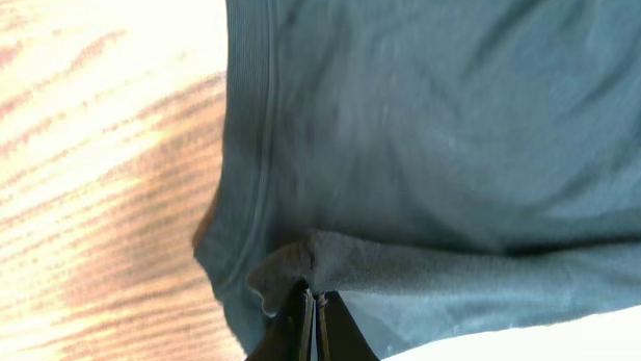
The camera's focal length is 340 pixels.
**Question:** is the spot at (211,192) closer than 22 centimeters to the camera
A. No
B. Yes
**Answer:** B

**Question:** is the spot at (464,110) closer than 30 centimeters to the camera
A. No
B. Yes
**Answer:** B

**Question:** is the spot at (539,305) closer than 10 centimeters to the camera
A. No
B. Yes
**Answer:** A

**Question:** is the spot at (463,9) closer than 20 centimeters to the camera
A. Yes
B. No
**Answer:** A

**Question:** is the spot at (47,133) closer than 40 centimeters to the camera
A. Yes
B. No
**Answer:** A

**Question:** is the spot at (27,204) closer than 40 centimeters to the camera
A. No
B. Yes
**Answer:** B

